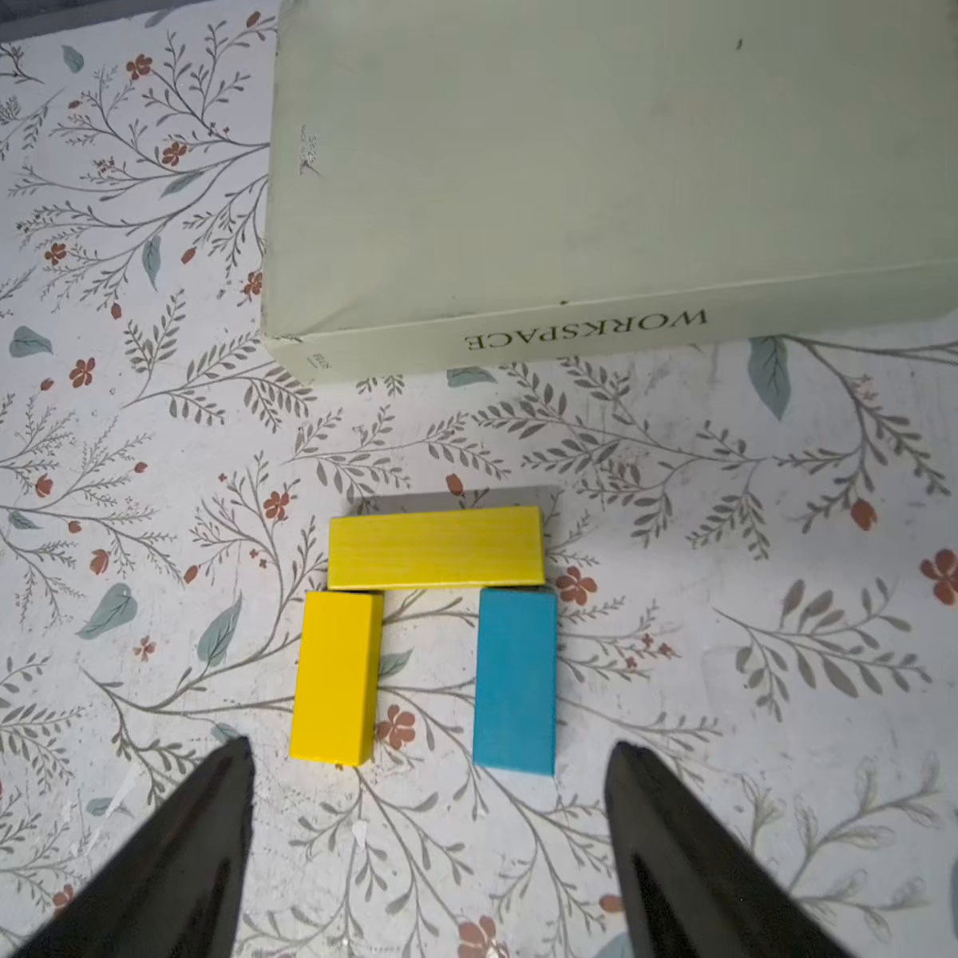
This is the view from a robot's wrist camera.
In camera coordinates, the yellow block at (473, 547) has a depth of 21.6 cm.
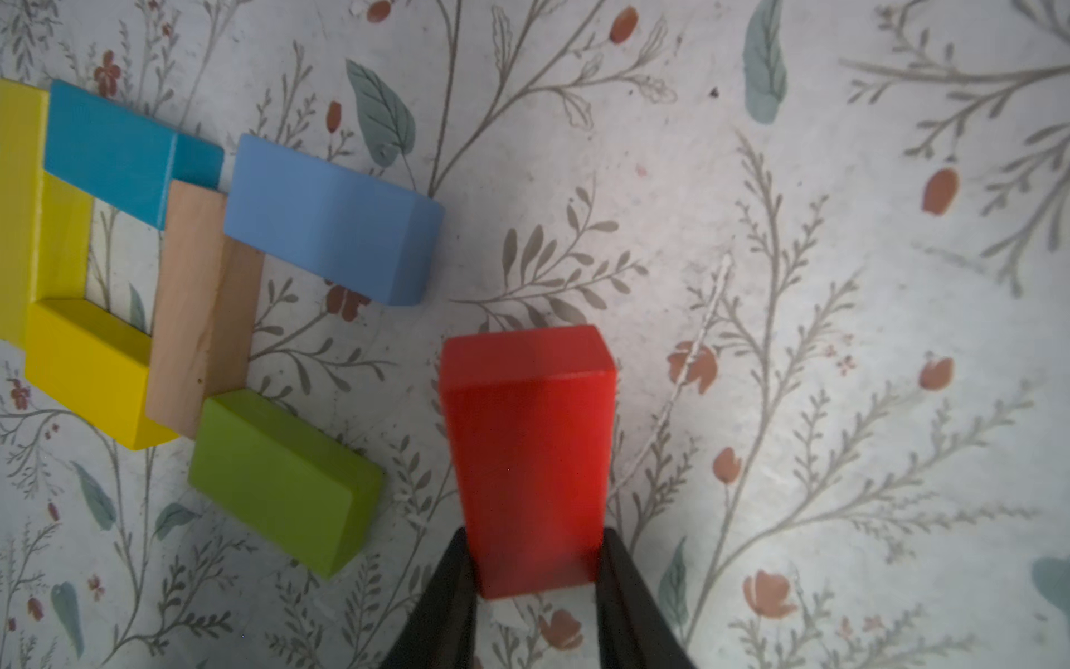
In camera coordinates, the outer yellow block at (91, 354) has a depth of 12.9 cm.
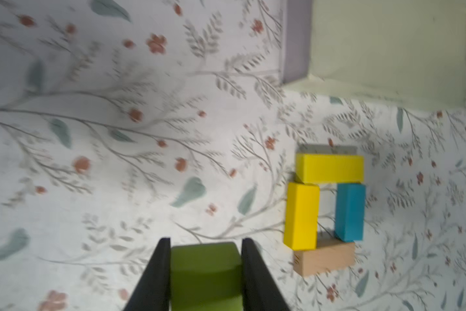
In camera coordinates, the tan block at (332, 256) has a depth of 23.2 cm.
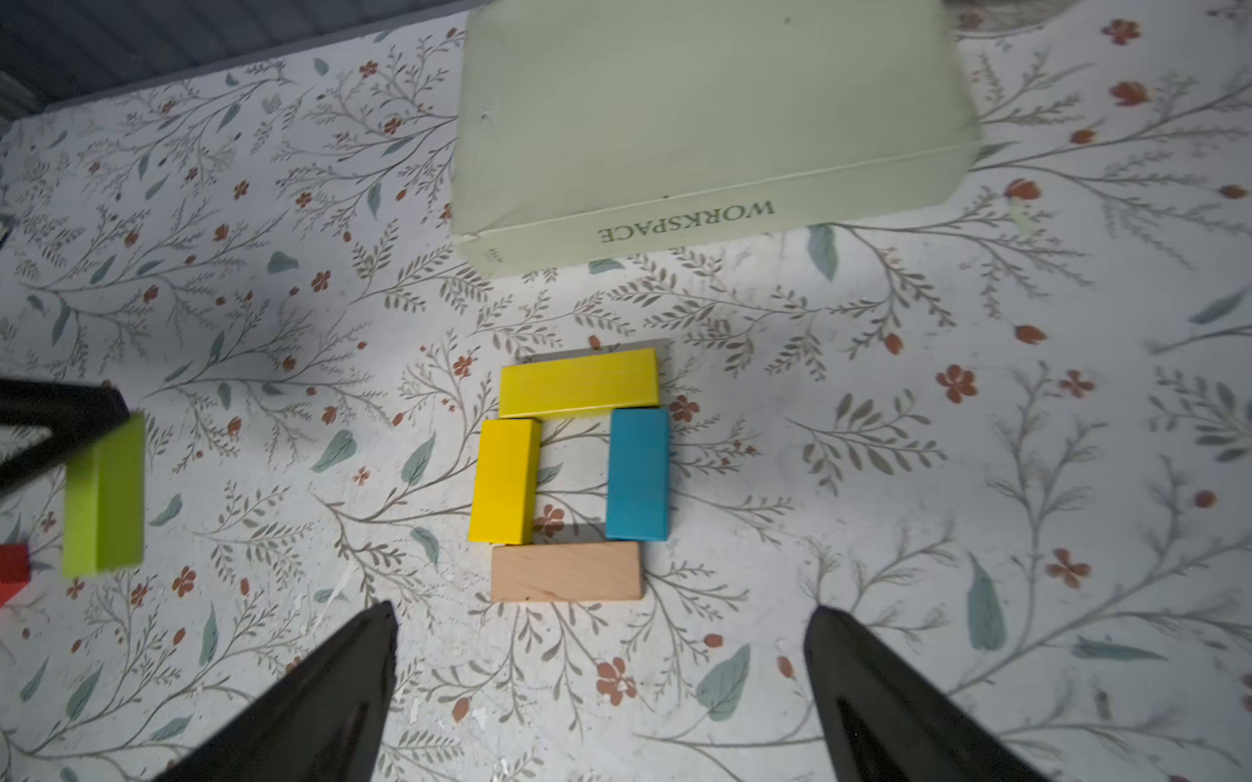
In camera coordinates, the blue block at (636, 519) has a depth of 21.2 cm.
